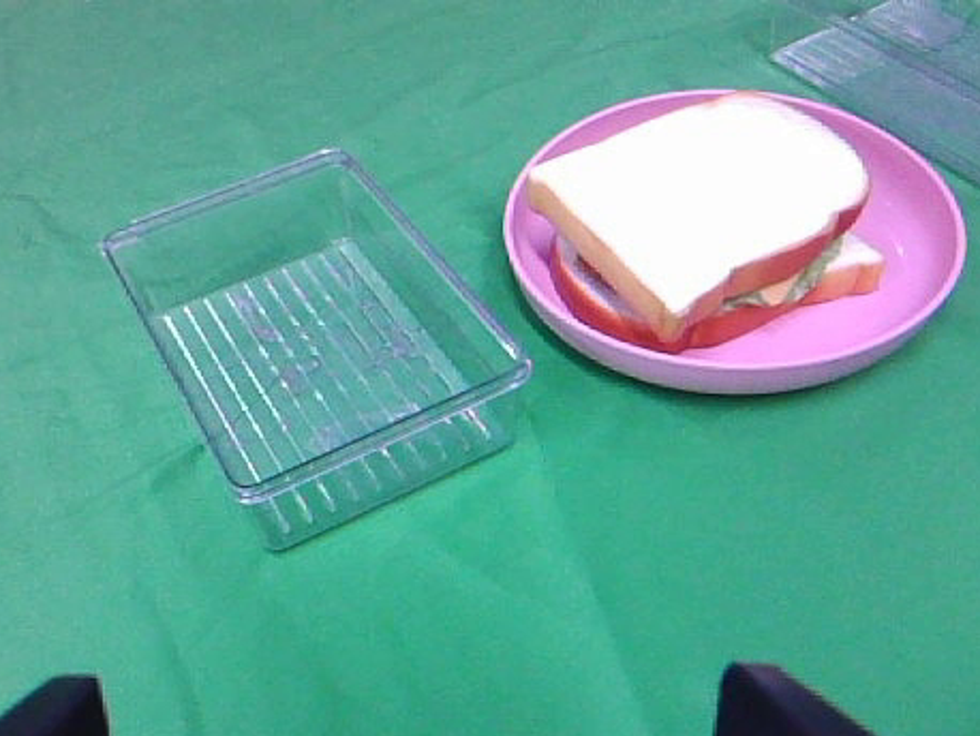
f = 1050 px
The direction the plate @ [822, 343] must move sideways to be horizontally centred in the image is left.
the on-screen vertical direction for getting the bread slice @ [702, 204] to the plate @ [822, 343] is down
In order to be centred horizontally, the bread slice would have to be shifted to the left.
